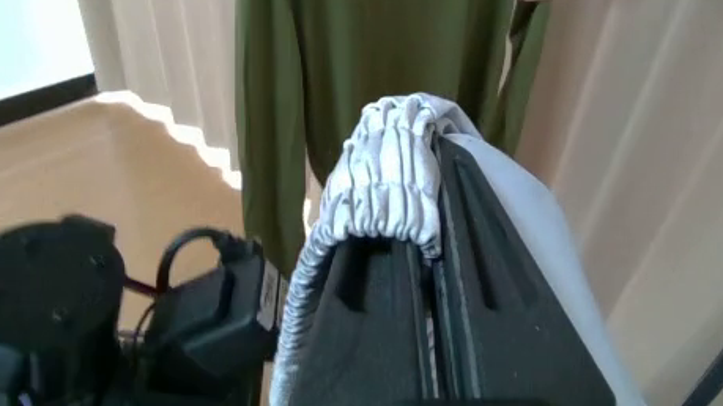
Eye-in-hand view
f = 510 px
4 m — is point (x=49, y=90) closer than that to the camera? yes
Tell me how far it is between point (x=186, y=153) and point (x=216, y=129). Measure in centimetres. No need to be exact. 29
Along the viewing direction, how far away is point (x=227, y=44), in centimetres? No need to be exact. 109
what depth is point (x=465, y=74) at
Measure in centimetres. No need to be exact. 77
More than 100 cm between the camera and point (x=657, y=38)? no
